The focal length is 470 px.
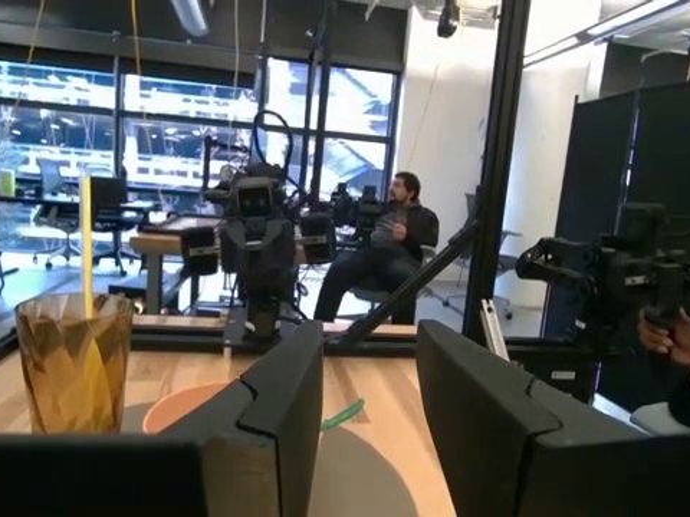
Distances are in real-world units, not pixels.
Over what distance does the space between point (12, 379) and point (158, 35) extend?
171.79 inches

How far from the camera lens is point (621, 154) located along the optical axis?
244.0 centimetres

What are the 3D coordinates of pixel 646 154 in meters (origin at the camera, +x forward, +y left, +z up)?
(2.310, -1.473, 0.510)

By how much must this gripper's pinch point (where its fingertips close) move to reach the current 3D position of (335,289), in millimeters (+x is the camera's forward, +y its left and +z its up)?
(2858, 69, -177)

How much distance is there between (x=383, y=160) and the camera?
439.5 centimetres

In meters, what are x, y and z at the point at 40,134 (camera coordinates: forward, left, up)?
(4.092, 2.745, 1.123)

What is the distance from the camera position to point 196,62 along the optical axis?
165.48 inches

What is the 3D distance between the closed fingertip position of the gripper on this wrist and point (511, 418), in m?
0.049

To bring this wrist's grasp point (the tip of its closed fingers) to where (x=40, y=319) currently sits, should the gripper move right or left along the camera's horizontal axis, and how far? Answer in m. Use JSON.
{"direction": "left", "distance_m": 0.245}

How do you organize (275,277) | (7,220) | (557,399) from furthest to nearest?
(7,220) > (275,277) > (557,399)

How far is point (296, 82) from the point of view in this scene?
4.383 metres

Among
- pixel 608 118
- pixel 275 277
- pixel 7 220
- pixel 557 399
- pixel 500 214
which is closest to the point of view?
pixel 557 399

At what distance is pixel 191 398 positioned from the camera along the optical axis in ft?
1.417

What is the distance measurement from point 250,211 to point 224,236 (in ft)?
0.152

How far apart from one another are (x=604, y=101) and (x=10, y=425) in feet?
9.685

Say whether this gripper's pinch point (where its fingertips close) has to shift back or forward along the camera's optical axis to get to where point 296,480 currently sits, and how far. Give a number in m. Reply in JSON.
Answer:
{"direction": "back", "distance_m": 0.037}

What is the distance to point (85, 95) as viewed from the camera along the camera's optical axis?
4.111 m

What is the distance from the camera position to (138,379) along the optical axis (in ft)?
1.996

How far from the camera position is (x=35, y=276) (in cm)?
387.9

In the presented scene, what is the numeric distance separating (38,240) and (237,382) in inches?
182.42

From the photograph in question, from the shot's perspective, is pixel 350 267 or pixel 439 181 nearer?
pixel 350 267

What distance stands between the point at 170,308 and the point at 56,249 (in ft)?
7.402

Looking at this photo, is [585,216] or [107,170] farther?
[107,170]

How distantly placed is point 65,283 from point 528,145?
3.919m

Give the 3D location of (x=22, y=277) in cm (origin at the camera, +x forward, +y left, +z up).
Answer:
(380.5, 272.1, -16.3)

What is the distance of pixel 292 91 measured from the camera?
14.395 ft
